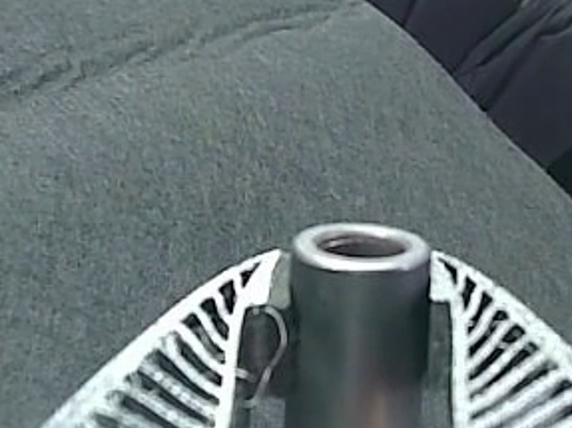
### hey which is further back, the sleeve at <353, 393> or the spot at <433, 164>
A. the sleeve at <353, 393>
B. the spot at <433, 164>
B

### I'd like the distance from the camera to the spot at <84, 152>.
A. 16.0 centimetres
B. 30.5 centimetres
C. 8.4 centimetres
B

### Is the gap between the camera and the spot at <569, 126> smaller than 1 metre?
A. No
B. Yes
B

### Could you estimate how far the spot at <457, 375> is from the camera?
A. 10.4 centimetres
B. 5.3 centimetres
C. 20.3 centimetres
A

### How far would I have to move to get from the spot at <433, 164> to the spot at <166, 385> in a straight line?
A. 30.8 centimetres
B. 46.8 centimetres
A

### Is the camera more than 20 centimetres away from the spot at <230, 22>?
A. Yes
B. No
A

